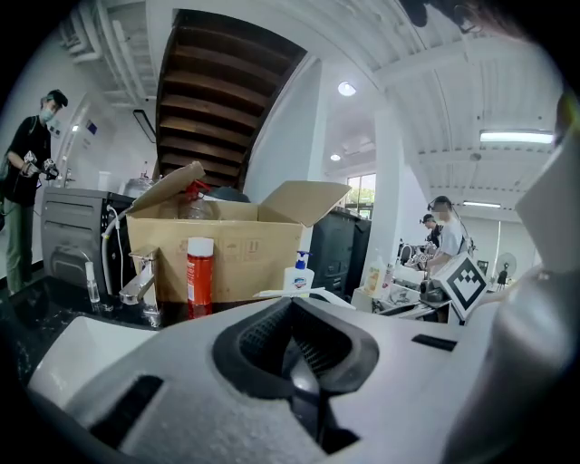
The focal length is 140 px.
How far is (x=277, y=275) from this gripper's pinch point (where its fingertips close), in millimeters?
352

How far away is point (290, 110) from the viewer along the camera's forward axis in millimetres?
1096

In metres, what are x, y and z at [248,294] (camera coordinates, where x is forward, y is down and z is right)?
(0.419, 0.211, -0.135)

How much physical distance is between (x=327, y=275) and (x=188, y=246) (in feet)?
3.23

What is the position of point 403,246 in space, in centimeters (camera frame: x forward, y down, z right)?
(168.1, 23.0, 169.4)

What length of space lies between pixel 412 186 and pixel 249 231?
6.20m

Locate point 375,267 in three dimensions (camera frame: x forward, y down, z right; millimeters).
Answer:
(700, 215, 496)

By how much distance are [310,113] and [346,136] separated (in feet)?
9.02

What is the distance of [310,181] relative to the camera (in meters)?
0.72

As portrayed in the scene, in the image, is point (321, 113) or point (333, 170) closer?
point (321, 113)

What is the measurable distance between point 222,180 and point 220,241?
2.15m

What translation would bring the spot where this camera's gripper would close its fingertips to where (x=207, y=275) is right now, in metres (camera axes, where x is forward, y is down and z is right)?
(0.169, 0.051, -0.196)

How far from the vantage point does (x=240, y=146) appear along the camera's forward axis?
1.61 metres

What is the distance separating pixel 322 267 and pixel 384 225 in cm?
71.0

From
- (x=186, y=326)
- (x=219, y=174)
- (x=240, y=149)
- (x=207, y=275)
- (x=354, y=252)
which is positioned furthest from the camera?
(x=219, y=174)

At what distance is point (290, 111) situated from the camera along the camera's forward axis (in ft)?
3.57

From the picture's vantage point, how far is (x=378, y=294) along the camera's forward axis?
2.178 ft

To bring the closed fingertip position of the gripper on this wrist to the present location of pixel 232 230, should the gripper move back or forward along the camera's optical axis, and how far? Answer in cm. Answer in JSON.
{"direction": "forward", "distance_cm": 23.1}

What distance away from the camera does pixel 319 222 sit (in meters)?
1.02

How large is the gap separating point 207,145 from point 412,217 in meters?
6.22

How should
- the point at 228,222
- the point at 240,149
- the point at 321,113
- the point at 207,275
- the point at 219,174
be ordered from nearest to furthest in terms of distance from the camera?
the point at 207,275 < the point at 228,222 < the point at 321,113 < the point at 240,149 < the point at 219,174

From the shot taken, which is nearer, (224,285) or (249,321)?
(249,321)

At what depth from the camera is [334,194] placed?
521mm

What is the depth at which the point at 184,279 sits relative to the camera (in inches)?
12.33

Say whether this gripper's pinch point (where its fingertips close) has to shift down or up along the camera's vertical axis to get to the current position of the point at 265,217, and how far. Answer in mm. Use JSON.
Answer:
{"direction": "up", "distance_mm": 135}

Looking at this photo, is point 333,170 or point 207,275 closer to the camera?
point 207,275

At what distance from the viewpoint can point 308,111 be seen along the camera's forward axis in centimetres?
81.9
